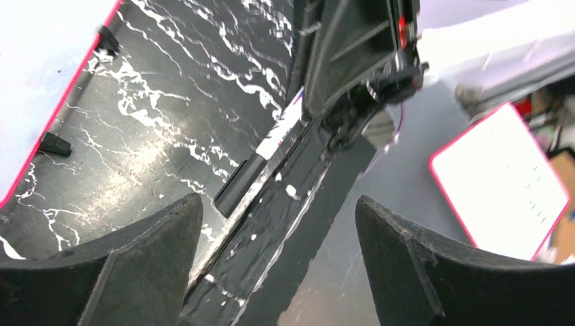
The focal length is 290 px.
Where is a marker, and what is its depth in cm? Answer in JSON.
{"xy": [230, 195], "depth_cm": 16.5}
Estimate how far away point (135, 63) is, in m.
0.39
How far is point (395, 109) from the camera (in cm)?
59.0
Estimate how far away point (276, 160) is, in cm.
44.7
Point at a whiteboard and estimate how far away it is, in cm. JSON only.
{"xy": [506, 193], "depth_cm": 66.3}
